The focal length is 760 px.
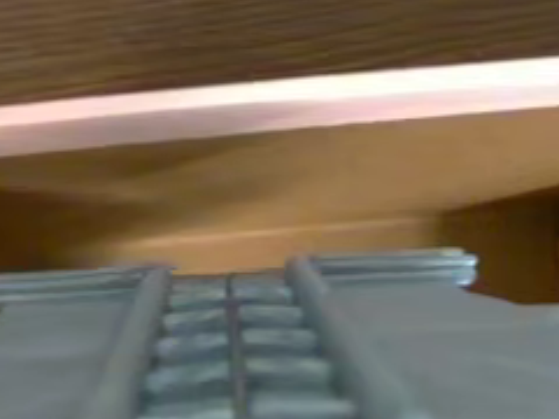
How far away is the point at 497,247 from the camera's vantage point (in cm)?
17.7

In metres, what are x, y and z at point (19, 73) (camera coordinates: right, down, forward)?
(-0.065, -0.034, 0.187)

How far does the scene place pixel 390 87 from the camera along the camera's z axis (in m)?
0.087

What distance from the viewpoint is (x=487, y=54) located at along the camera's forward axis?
7.54 inches

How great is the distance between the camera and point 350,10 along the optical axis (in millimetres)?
192

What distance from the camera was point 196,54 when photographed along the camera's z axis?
0.620 feet

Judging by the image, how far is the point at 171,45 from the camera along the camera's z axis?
0.621ft

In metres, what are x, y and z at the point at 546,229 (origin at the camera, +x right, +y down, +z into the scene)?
(0.062, 0.005, 0.177)

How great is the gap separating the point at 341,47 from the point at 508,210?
5.7 cm

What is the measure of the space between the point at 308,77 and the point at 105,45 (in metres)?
0.051

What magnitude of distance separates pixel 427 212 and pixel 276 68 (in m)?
0.053

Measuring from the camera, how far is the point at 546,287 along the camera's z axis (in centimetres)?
17.6

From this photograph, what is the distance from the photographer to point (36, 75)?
18.7cm

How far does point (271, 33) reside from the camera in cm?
19.1

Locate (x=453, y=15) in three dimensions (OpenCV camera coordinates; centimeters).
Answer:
(4.3, -4.8, 19.3)
